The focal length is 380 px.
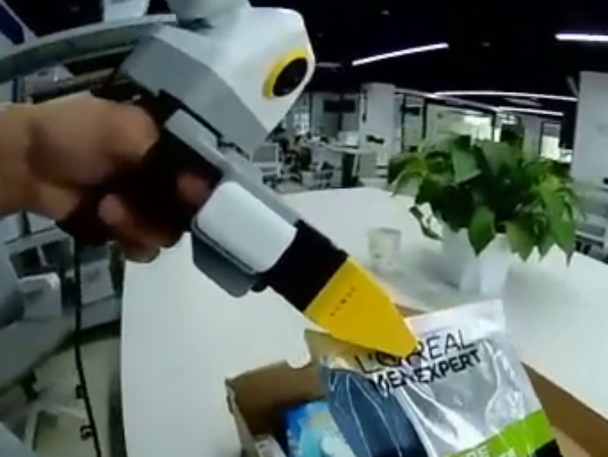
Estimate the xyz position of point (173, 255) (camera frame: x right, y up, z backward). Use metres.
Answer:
(-0.351, -0.057, -0.966)

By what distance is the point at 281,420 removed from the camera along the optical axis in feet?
1.083

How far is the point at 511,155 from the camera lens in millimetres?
559

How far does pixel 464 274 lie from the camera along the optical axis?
2.175 ft

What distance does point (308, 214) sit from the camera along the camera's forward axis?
51.99 inches

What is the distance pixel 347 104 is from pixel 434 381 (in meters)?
7.217

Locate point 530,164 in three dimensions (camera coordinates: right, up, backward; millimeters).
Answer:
(384, 132, -569)

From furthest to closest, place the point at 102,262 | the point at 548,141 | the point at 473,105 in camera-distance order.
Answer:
the point at 473,105, the point at 548,141, the point at 102,262

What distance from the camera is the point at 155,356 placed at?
50.7cm

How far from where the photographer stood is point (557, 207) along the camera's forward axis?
1.746 feet

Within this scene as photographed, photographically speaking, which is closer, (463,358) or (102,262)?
(463,358)

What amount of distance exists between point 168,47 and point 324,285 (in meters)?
0.119

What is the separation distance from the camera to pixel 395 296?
65.8 cm

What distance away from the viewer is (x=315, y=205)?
1473 millimetres

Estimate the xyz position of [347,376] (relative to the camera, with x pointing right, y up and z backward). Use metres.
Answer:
(0.016, -0.055, -0.132)

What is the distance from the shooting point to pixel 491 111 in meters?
5.838

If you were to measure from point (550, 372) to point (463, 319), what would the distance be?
388mm

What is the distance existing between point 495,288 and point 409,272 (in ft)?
0.605

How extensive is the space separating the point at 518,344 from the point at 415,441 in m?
0.470

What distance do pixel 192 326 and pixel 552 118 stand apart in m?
6.445

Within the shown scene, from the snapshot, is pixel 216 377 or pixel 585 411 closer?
pixel 585 411

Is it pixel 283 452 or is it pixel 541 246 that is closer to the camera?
pixel 283 452

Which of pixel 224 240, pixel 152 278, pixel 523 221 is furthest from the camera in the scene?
pixel 152 278
